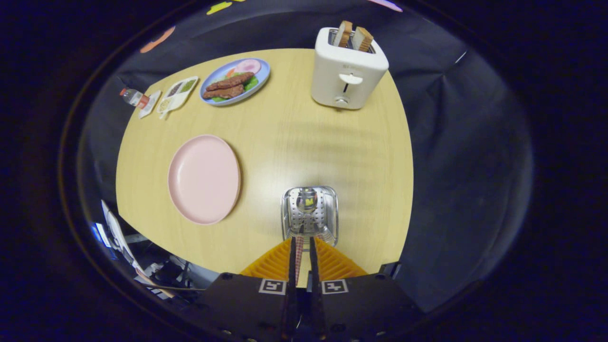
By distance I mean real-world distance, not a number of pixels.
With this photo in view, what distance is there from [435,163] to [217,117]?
0.719 m

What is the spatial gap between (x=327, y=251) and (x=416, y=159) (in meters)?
0.589

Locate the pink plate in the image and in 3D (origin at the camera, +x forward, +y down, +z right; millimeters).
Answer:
[204, 178], at (287, 10, -234)

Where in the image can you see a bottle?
(132,97)

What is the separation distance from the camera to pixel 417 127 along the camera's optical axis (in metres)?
0.573

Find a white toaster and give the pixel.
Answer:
[346, 75]

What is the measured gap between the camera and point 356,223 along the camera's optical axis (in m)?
0.296

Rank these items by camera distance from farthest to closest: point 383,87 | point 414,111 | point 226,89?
1. point 414,111
2. point 383,87
3. point 226,89

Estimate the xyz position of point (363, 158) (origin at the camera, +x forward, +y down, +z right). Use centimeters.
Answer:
(31.3, -3.9, 11.8)

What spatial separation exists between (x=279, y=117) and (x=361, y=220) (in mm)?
312

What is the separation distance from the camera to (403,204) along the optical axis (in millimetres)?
304

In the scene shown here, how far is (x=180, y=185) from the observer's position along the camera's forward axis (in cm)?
27.5

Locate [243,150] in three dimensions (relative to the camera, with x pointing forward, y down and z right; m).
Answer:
(0.305, -0.058, -0.138)

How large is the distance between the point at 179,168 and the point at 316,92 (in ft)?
1.247

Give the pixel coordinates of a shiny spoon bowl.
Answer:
(306, 199)

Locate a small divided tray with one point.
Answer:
[176, 93]

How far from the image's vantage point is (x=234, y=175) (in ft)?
0.940

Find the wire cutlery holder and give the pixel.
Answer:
(332, 213)

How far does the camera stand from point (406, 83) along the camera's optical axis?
0.512m

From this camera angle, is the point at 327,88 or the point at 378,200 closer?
the point at 327,88

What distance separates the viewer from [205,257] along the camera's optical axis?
26.7 centimetres

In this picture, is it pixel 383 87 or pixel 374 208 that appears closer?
pixel 374 208

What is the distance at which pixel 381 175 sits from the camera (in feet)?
1.016
